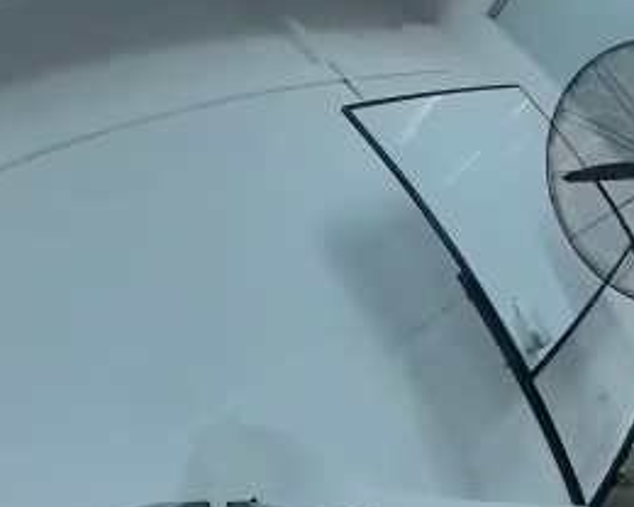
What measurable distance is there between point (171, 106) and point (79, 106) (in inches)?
14.03

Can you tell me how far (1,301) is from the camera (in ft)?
2.510

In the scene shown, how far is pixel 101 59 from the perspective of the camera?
53.52 inches

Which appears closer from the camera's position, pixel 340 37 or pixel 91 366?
pixel 91 366

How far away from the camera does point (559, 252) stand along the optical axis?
1.194 m

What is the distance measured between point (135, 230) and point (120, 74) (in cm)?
80.0

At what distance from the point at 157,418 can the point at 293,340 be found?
432 millimetres

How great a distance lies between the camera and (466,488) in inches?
39.25

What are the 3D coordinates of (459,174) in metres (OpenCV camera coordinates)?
(0.443, -0.249, 1.167)

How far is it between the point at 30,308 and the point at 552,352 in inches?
56.59

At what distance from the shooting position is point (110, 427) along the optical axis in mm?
729

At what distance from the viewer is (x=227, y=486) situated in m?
0.641

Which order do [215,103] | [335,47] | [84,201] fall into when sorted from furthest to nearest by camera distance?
[335,47]
[215,103]
[84,201]

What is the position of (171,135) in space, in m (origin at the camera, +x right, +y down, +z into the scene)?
(-0.500, -0.440, 1.250)

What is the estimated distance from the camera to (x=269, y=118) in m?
1.455

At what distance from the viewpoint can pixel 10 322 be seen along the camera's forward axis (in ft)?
2.456

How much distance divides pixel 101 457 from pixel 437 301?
3.770 ft

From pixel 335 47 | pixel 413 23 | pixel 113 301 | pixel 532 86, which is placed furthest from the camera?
pixel 413 23

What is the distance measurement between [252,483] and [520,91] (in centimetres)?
201.7

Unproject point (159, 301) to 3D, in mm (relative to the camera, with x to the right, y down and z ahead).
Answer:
(-426, 123, 937)

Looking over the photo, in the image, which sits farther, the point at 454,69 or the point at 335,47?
the point at 454,69

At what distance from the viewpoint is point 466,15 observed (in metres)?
2.397

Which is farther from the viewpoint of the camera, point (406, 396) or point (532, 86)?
point (532, 86)
